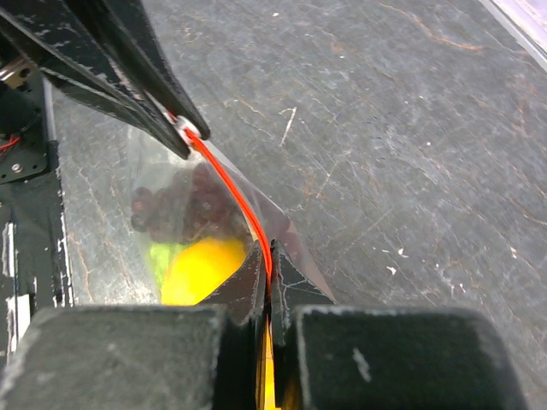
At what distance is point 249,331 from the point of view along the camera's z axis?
0.046 meters

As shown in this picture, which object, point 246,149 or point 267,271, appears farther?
point 246,149

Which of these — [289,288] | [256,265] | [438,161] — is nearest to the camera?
[289,288]

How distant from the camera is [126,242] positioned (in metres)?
0.398

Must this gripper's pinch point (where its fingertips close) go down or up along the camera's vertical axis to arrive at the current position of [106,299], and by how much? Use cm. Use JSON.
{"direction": "down", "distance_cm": 8.8}

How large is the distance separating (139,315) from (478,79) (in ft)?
1.905

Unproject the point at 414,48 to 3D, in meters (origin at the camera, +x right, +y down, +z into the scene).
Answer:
(0.219, -0.244, 0.511)

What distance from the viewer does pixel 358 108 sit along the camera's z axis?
1.532 ft

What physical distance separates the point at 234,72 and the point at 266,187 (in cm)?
20.3

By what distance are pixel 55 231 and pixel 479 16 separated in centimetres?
70.3

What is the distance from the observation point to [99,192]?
0.426 m

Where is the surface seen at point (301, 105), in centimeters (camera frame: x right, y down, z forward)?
(4.0, -14.3, 47.2)

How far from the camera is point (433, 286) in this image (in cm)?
36.5

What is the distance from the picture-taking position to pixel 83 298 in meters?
0.372

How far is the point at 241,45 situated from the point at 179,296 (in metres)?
0.446

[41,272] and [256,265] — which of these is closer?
[256,265]

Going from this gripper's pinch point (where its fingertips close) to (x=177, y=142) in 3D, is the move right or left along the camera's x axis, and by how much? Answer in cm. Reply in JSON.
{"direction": "left", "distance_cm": 4.8}

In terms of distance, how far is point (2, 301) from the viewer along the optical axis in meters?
0.370

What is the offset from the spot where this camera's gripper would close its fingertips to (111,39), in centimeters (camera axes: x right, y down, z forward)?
(-7.3, -9.4, 0.3)

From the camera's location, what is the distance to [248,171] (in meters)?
0.432

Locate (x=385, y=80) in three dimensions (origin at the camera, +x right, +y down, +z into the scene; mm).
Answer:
(165, -184, 486)

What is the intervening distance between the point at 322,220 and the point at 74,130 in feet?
1.210

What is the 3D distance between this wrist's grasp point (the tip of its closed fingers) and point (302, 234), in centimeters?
24.8

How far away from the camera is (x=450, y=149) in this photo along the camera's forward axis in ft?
1.427

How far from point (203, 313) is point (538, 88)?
0.608 metres

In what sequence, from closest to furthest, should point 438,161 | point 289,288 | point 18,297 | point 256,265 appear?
point 289,288 < point 256,265 < point 18,297 < point 438,161
